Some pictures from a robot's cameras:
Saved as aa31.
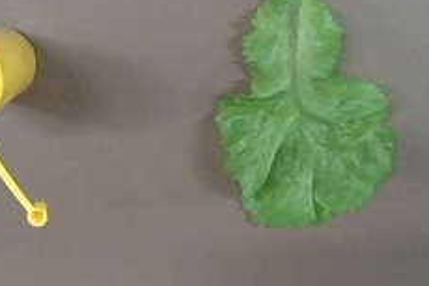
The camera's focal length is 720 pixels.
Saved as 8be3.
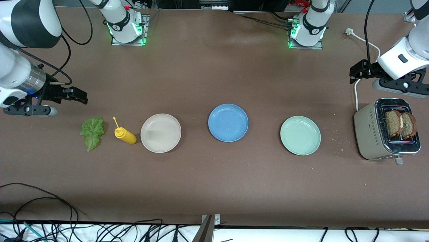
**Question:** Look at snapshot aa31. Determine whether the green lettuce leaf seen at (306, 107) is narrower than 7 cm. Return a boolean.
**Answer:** False

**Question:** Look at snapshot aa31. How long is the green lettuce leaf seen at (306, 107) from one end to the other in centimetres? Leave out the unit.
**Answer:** 14.4

